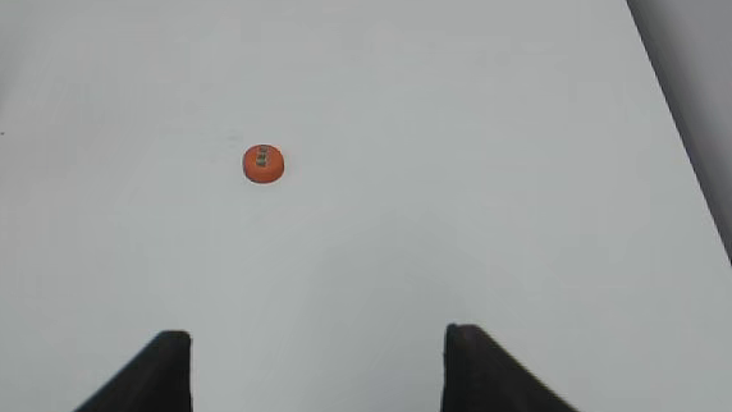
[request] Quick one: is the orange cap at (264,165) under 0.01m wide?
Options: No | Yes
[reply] No
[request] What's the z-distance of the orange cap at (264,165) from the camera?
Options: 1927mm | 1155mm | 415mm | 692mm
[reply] 415mm
